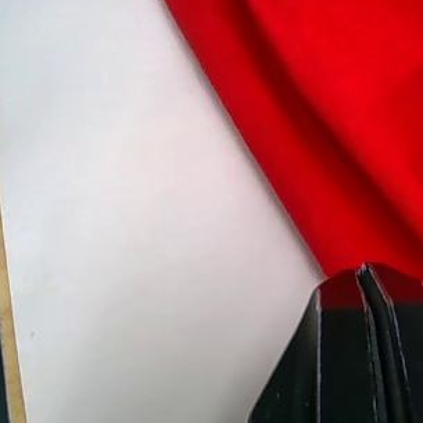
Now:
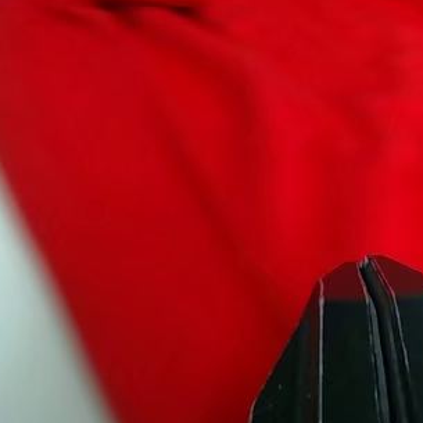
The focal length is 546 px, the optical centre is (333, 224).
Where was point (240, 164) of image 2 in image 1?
out of view
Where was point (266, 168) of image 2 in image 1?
out of view
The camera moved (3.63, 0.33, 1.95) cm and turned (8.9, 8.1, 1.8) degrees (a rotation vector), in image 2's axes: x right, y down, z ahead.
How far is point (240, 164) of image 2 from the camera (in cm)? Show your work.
Same point in image 1: out of view, so can't triangulate
Depth by eye: about 16.7 cm
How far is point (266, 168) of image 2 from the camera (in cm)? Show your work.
Same point in image 1: out of view, so can't triangulate
Depth by eye: about 16.5 cm
